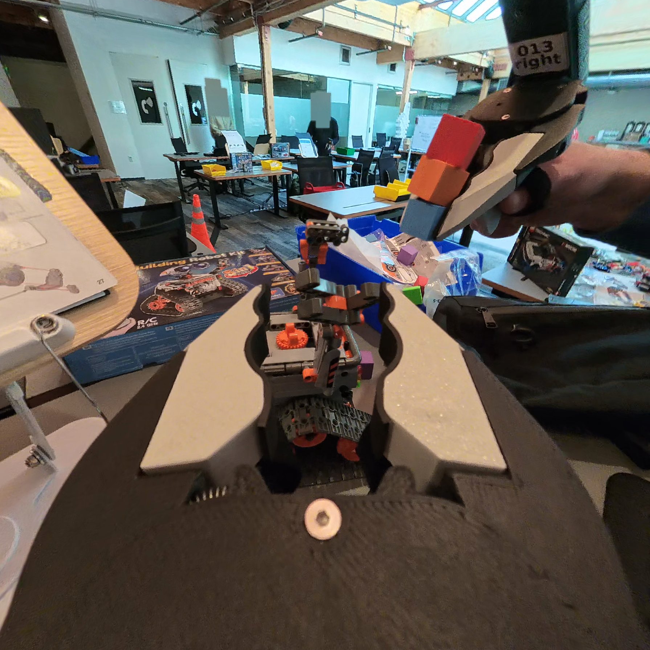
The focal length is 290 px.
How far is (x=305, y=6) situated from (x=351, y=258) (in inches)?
250.33

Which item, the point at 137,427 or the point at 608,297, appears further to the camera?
the point at 608,297

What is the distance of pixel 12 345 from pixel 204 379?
0.486 feet

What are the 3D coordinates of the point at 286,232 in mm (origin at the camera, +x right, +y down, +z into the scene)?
(-557, -1360, 4188)

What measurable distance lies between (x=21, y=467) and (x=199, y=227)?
3.195 metres

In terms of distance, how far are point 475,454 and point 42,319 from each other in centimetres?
22.2

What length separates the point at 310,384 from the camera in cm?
24.4

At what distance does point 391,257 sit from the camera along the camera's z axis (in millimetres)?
534

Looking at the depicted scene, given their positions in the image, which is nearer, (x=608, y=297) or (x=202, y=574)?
(x=202, y=574)

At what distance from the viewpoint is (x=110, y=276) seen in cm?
20.9

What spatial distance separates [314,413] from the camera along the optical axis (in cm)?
24.5

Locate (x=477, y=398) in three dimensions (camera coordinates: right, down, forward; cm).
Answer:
(3.9, 1.9, 7.6)

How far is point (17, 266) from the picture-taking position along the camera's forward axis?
176mm

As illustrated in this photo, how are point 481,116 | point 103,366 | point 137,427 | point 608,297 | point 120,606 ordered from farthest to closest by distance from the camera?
point 608,297 > point 103,366 > point 481,116 > point 137,427 > point 120,606

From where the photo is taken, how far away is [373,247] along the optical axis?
462mm

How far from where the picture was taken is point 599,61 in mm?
4520

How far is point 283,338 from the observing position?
26.6 centimetres

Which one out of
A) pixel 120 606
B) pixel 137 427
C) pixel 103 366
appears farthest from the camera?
pixel 103 366

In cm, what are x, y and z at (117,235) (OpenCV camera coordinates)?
(-75.4, -32.9, 105.6)

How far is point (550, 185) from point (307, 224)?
0.189m

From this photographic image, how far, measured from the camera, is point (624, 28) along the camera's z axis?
4.081 meters
